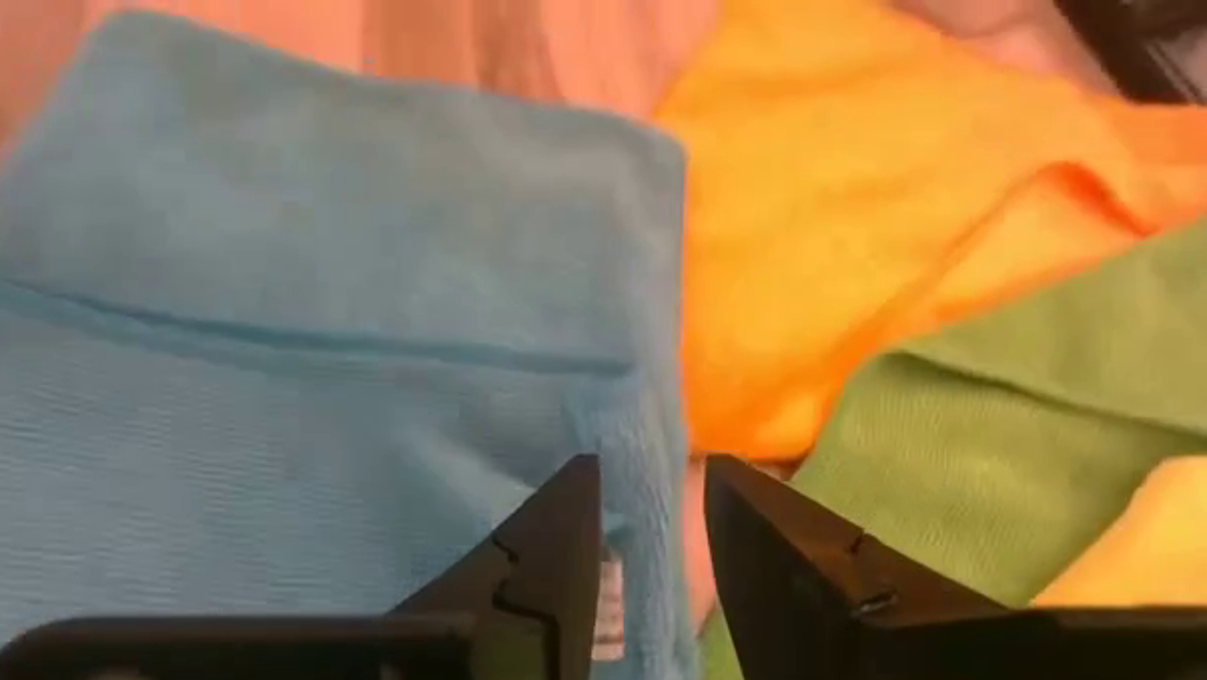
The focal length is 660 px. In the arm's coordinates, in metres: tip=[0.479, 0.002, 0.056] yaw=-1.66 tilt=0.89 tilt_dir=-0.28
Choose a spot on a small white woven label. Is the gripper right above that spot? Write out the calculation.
Small white woven label: pixel (608, 638)
Spot straight below the gripper: (565, 563)
Error right in the image ≈ 0.010 m
Error up in the image ≈ -0.018 m
Image right, in the arm's axes = (cos(yaw), sin(yaw)) = (cos(-1.66), sin(-1.66)) = (-0.089, -0.996)
Image up, in the arm's axes = (-sin(yaw), cos(yaw)) = (0.996, -0.089)
Move = error right × image right + error up × image up = 0.010 × (-0.089, -0.996) + (-0.018) × (0.996, -0.089) = (-0.019, -0.008) m
Target = tip + move = (0.479, 0.002) + (-0.019, -0.008) = (0.460, -0.006) m
Distance to move = √((-0.019)² + (-0.008)²) = 0.021 m
Lined up (within 0.02 m)? 0.021 ≥ 0.02, so no
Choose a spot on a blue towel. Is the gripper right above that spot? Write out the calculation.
Blue towel: pixel (313, 277)
Spot straight below the gripper: (565, 563)
Error right in the image ≈ -0.077 m
Error up in the image ≈ 0.079 m
Image right, in the arm's axes = (cos(yaw), sin(yaw)) = (cos(-1.66), sin(-1.66)) = (-0.089, -0.996)
Image up, in the arm's axes = (-sin(yaw), cos(yaw)) = (0.996, -0.089)
Move = error right × image right + error up × image up = -0.077 × (-0.089, -0.996) + 0.079 × (0.996, -0.089) = (0.086, 0.070) m
Target = tip + move = (0.479, 0.002) + (0.086, 0.070) = (0.565, 0.072) m
Distance to move = √(0.086² + 0.070²) = 0.111 m
Lined up (within 0.02 m)? 0.111 ≥ 0.02, so no
